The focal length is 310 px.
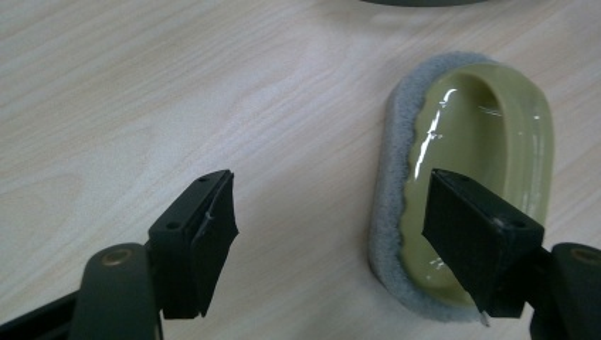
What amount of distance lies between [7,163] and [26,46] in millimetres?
60

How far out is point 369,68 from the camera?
175mm

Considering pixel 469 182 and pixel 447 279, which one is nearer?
pixel 469 182

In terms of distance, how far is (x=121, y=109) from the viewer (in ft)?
0.52

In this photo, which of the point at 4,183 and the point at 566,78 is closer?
the point at 4,183

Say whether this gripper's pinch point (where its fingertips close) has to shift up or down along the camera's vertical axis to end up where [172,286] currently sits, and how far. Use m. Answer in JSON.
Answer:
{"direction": "down", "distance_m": 0.019}

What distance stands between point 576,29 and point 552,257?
0.667ft

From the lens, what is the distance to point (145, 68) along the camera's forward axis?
16.1cm

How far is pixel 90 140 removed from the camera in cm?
15.7

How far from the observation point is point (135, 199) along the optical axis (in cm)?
15.8

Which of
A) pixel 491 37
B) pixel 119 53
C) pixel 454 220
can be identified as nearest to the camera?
pixel 454 220

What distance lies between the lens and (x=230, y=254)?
0.533ft

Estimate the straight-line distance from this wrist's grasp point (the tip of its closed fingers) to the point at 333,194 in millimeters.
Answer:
57

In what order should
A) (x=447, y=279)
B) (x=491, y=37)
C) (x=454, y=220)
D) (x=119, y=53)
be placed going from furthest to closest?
(x=491, y=37) → (x=119, y=53) → (x=447, y=279) → (x=454, y=220)

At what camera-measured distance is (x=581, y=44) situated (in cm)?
19.1

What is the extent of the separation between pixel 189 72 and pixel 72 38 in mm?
60

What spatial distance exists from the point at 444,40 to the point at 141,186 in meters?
0.19

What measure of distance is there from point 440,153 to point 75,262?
18.9cm

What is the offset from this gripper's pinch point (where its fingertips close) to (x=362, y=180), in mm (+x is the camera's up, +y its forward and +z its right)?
(2, 58, 25)

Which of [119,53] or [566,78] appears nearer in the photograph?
[119,53]

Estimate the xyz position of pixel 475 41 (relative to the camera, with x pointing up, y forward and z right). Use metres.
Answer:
(0.077, 0.183, 0.105)

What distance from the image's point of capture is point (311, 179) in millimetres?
169

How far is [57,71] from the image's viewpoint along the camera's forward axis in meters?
0.16

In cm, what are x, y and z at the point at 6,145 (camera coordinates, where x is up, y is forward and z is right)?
(1.2, 15.2, -14.6)

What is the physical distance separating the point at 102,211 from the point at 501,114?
19.2 cm

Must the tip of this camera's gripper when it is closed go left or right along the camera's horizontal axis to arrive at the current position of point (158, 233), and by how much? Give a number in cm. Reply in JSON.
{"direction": "left", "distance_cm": 4.1}

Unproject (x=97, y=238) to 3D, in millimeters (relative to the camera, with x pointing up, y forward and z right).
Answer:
(-35, 155, -103)
